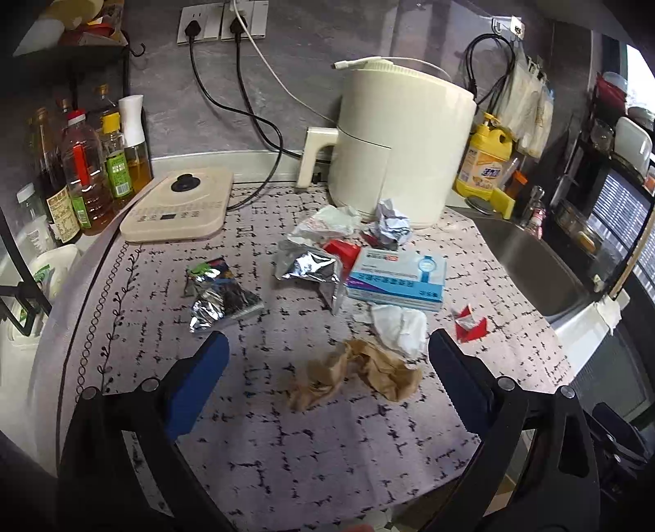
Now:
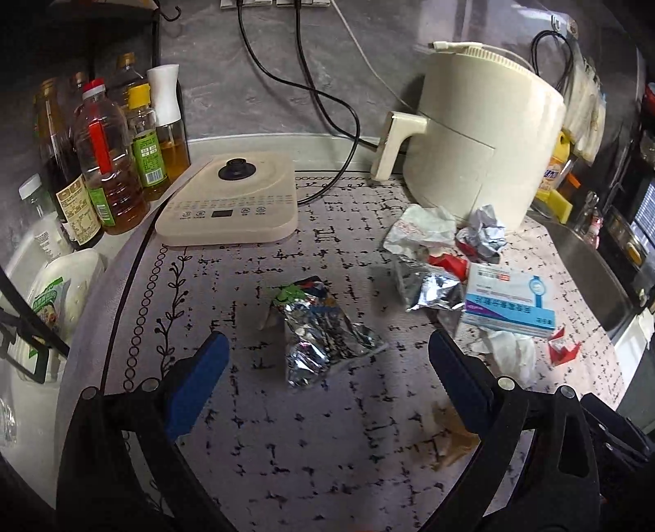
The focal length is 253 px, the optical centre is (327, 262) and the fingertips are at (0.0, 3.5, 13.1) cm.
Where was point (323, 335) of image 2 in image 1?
[221, 299]
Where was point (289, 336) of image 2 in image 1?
[196, 298]
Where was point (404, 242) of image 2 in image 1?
[305, 233]
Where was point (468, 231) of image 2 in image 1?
[374, 224]
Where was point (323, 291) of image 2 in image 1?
[225, 268]
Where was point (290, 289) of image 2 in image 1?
[202, 266]
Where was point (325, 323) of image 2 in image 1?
[223, 290]
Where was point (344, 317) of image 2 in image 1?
[237, 286]
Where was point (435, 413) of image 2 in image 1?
[309, 367]
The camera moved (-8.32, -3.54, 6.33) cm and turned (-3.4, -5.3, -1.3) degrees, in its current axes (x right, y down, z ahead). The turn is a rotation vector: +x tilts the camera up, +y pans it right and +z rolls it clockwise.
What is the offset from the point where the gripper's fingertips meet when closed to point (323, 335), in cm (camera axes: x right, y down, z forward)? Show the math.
Match in image 1: (221, 299)
Lens distortion: too large to triangulate
Depth by eye ≈ 17.9 cm
Right of the camera ≈ -0.3 cm
Down from the camera ≈ 5.4 cm
Offset = (right, down, depth) - fingertips = (-0.3, 5.4, 17.9) - (0.0, 3.5, 13.1) = (-0.3, 1.9, 4.8) cm
Is that point where the fingertips would close? no
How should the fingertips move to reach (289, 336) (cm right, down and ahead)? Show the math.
Match in image 1: (196, 298)
Lens distortion: too large to triangulate
Depth by eye ≈ 17.4 cm
Right of the camera ≈ -2.7 cm
Down from the camera ≈ 5.3 cm
Offset = (right, down, depth) - fingertips = (-2.7, 5.3, 17.4) - (0.0, 3.5, 13.1) = (-2.7, 1.8, 4.3) cm
Is that point where the fingertips would close? no
